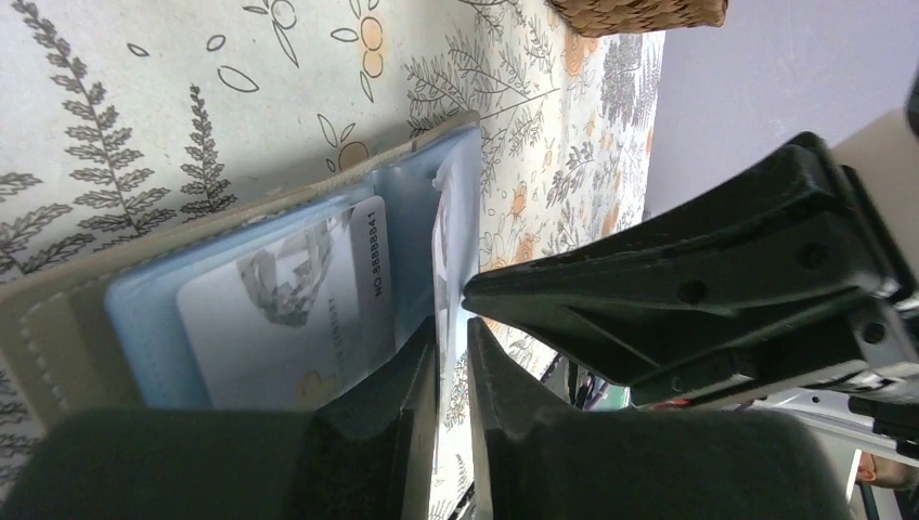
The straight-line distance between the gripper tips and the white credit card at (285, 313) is 6.0 cm.
